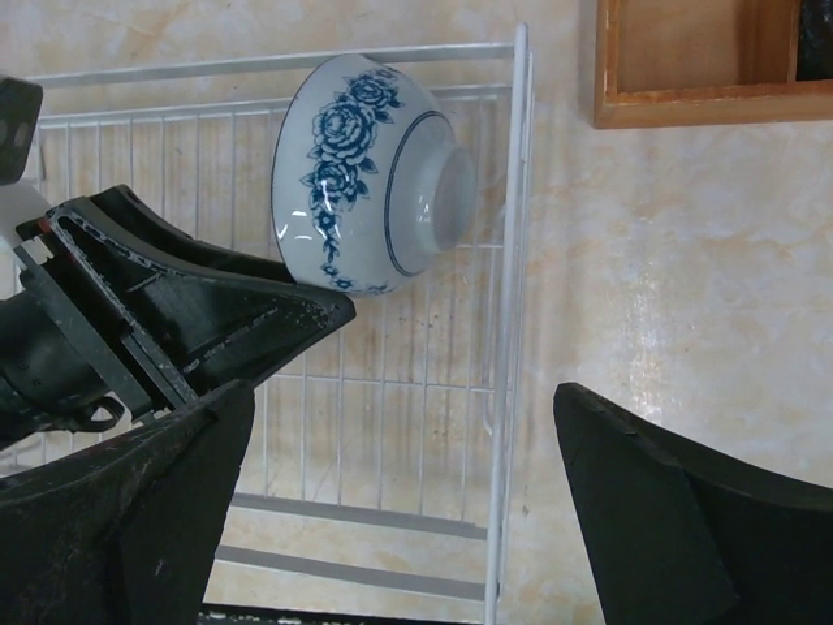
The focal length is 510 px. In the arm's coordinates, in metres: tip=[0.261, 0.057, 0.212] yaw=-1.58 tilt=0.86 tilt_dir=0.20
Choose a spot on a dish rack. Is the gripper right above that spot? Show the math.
Dish rack: at (385, 429)
Spot straight below the gripper: (477, 335)
Error right in the image ≈ -0.065 m
Error up in the image ≈ -0.069 m
Image right, in the arm's axes = (cos(yaw), sin(yaw)) = (cos(-1.58), sin(-1.58)) = (-0.009, -1.000)
Image up, in the arm's axes = (-sin(yaw), cos(yaw)) = (1.000, -0.009)
Move = error right × image right + error up × image up = -0.065 × (-0.009, -1.000) + (-0.069) × (1.000, -0.009) = (-0.068, 0.066) m
New position = tip + move = (0.261, 0.057) + (-0.068, 0.066) = (0.193, 0.123) m
Distance to move = √((-0.068)² + 0.066²) = 0.095 m
Lined up (within 0.02 m)? 0.095 ≥ 0.02, so no
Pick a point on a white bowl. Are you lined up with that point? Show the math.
White bowl: at (374, 192)
Spot straight below the gripper: (477, 335)
Error right in the image ≈ -0.025 m
Error up in the image ≈ 0.067 m
Image right, in the arm's axes = (cos(yaw), sin(yaw)) = (cos(-1.58), sin(-1.58)) = (-0.009, -1.000)
Image up, in the arm's axes = (-sin(yaw), cos(yaw)) = (1.000, -0.009)
Move = error right × image right + error up × image up = -0.025 × (-0.009, -1.000) + 0.067 × (1.000, -0.009) = (0.067, 0.024) m
New position = tip + move = (0.261, 0.057) + (0.067, 0.024) = (0.328, 0.081) m
Distance to move = √(0.067² + 0.024²) = 0.071 m
Lined up (within 0.02 m)? 0.071 ≥ 0.02, so no
